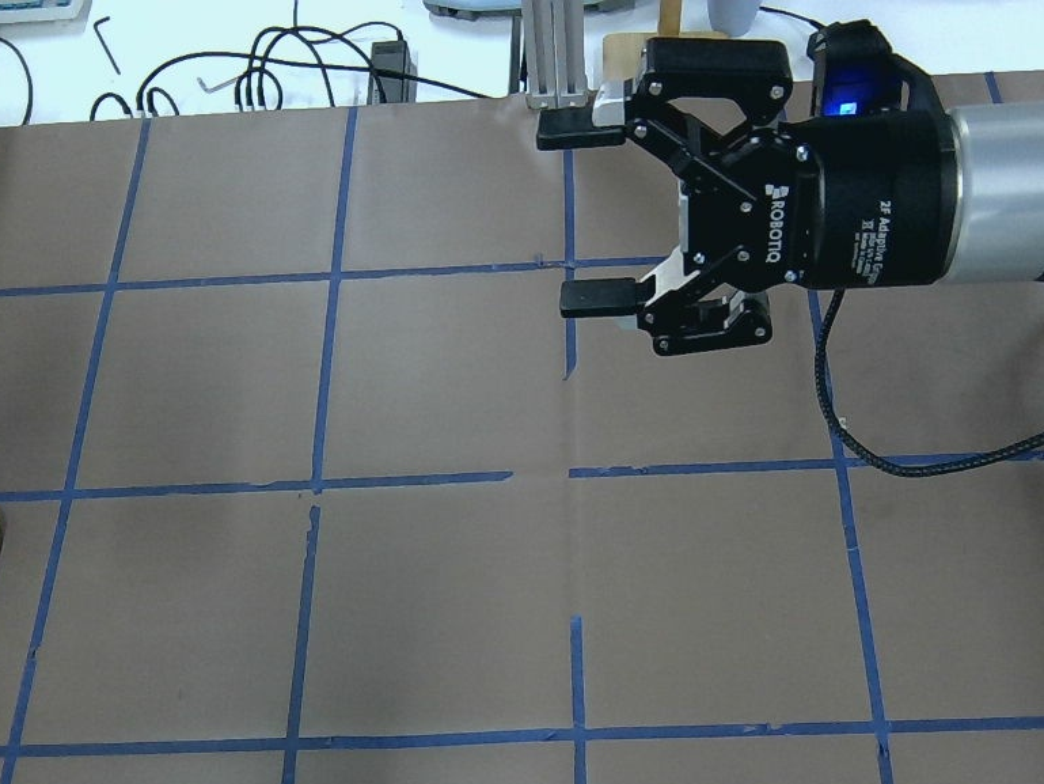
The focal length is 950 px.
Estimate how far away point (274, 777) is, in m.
0.782
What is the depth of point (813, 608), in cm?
82.0
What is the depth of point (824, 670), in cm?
79.7
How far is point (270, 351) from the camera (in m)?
0.957
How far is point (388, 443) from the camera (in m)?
0.907
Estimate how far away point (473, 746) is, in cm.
78.5
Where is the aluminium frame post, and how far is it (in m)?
(554, 30), 0.973 m
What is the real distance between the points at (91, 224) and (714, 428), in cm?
71.4
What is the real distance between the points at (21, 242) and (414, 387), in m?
0.488
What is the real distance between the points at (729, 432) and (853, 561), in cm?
16.4
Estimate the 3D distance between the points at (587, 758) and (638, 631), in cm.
11.7
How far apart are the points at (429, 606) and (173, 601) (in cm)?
23.4
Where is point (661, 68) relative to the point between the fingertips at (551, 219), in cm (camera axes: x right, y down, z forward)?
4.3, -3.9, -7.0
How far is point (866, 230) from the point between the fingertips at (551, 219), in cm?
14.0
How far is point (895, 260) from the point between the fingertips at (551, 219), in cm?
15.3
